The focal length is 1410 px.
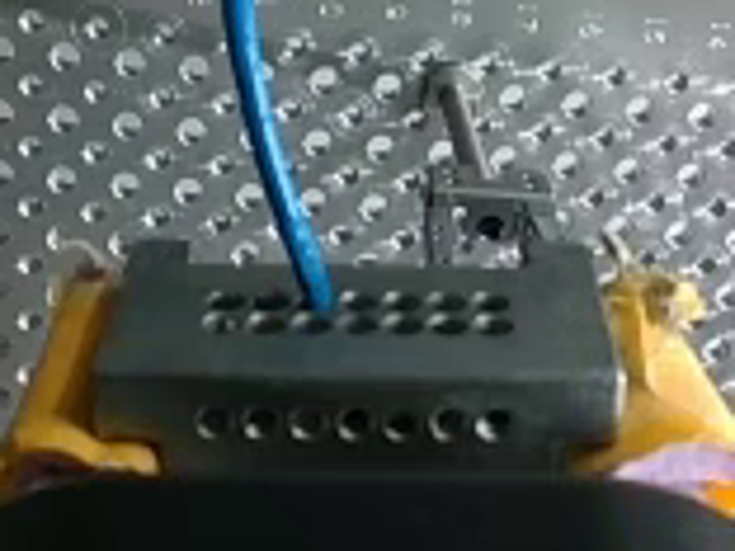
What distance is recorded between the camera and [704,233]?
1.582 feet

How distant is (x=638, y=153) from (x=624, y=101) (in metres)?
0.019

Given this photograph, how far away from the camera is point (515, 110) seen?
1.527 ft

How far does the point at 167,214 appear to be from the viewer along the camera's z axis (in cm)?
48.0

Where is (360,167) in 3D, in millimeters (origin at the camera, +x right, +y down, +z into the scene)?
(-2, -36, 474)

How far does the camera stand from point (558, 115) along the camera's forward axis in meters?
0.466

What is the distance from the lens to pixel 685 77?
46.3cm

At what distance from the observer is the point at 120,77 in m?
0.460

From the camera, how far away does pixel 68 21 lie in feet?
1.486

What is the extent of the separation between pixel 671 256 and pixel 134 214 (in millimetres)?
184

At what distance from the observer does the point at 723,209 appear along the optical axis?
48.0cm

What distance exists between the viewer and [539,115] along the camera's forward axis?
466mm

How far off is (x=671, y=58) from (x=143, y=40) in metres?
0.171

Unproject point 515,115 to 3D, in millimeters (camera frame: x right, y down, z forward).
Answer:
(49, -53, 465)

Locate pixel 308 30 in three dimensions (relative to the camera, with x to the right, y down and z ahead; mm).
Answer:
(-19, -79, 456)
